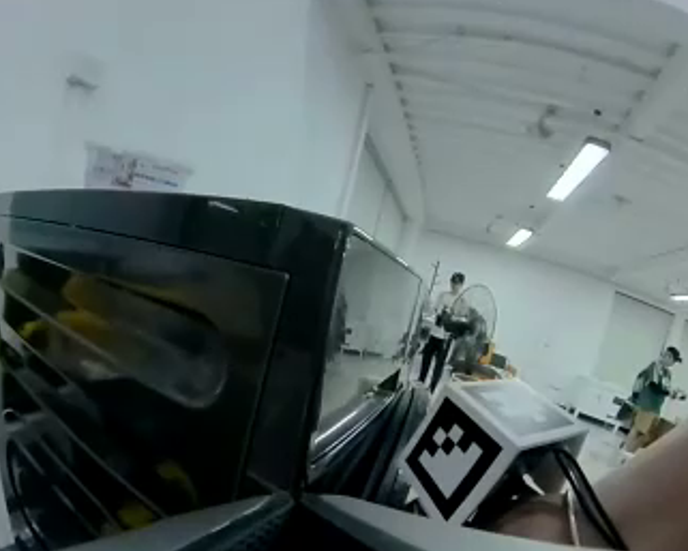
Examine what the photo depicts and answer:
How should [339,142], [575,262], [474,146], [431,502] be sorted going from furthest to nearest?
[575,262], [474,146], [339,142], [431,502]

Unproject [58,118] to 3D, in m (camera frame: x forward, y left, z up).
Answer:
(0.623, 0.706, 0.447)

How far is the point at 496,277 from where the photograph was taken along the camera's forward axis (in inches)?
216.18

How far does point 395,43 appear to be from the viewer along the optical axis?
7.401 ft

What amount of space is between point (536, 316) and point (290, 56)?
5.325 m

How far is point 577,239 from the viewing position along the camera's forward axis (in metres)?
4.676

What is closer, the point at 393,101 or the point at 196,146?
the point at 196,146

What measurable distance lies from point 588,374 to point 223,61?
6206 millimetres

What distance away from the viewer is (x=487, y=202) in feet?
15.789

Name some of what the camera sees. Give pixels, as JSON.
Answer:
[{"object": "machine", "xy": [151, 348]}]

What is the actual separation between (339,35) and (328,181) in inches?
37.78

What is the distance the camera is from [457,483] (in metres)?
0.151

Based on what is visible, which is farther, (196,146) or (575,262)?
(575,262)

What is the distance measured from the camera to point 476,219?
554.6 cm

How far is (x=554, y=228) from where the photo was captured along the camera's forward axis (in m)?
4.649

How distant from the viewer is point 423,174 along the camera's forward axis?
461.2 cm

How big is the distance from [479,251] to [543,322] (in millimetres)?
1609

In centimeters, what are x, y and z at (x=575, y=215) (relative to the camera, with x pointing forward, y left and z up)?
(399.2, -305.3, 87.0)
